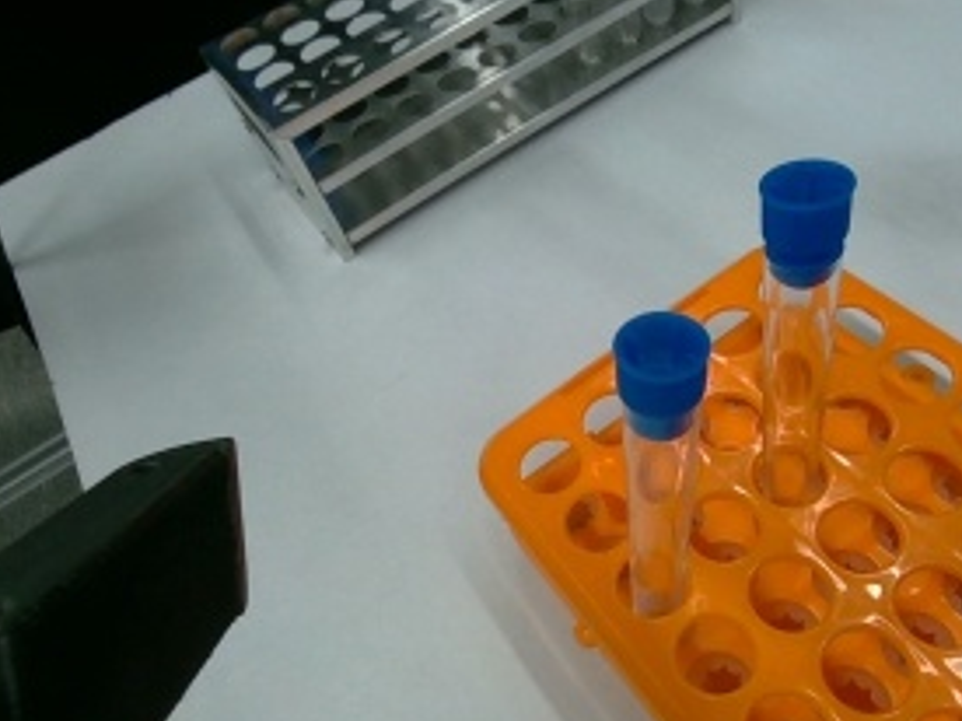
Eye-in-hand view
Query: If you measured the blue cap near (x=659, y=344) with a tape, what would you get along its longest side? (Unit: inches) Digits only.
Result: 0.9
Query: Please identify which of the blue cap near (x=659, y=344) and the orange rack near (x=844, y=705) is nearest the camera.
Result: blue cap
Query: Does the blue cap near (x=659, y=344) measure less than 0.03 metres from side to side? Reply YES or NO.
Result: YES
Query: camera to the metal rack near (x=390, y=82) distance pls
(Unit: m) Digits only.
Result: 0.334
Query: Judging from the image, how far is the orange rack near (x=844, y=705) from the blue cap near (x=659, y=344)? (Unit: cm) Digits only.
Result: 9.6
